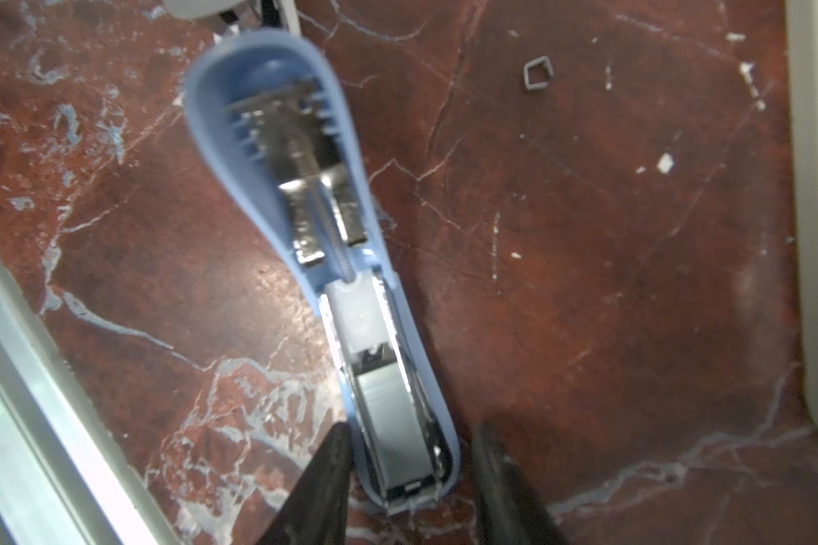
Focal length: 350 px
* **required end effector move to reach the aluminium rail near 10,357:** left 13.5 cm / up 0.2 cm / forward 2.8 cm
